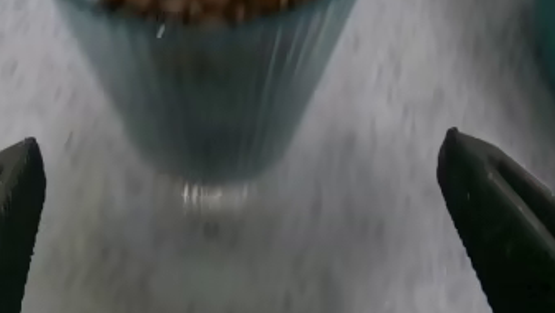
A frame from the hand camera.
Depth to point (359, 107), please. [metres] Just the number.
0.225
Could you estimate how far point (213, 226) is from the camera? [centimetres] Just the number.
19.9
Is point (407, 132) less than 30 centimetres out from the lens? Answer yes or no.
Yes
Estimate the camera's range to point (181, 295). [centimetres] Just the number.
18.7
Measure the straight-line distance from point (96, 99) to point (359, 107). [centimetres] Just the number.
10.9
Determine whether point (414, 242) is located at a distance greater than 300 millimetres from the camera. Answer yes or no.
No
